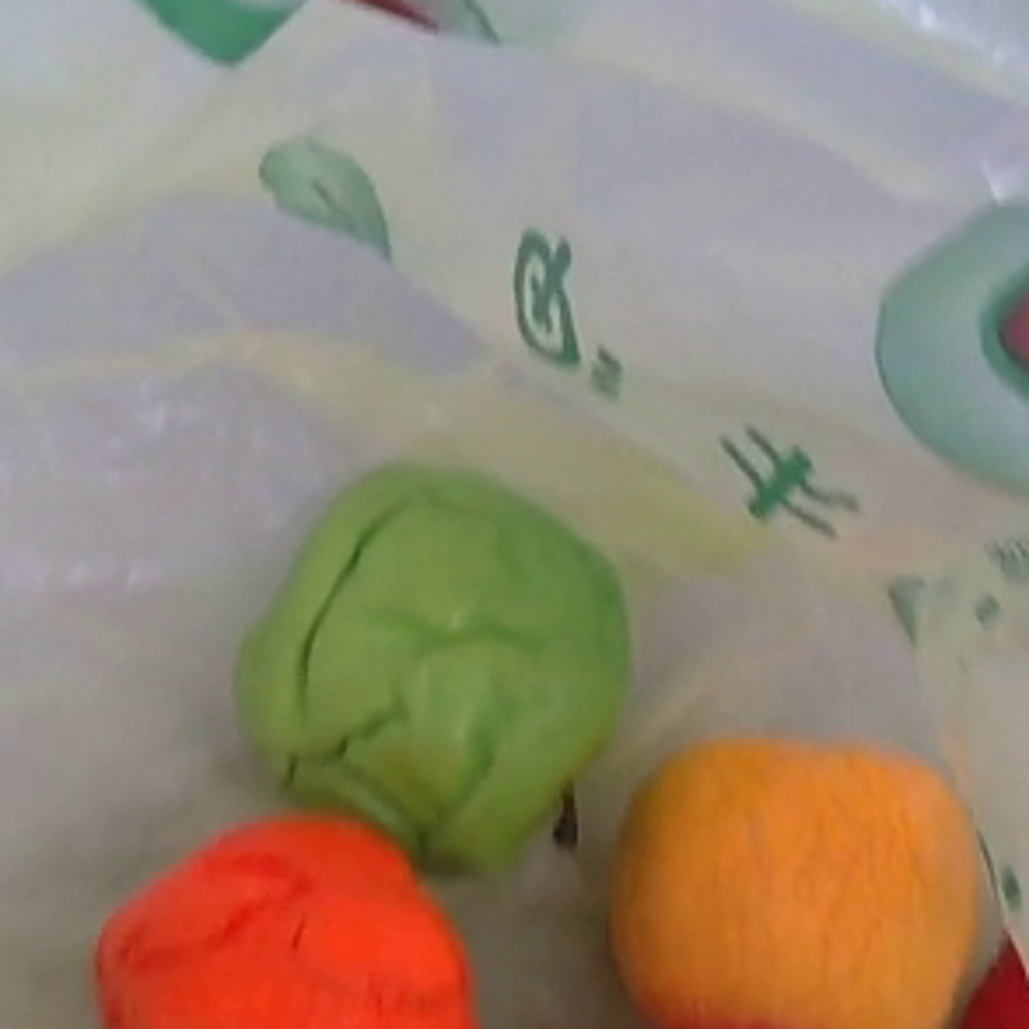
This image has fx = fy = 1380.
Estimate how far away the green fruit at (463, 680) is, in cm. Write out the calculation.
Physical size ~ 6.2 cm
Opposite edges: (288, 574), (594, 760)
Size in the image = sqrt((594 - 288)**2 + (760 - 574)**2) = 358 px
Depth = focal length * physical size / size in the image = 1380 * 6.2 / 358 = 23.9 cm
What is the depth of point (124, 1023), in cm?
20.8
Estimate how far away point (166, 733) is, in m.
0.275
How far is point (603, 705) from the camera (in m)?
0.236
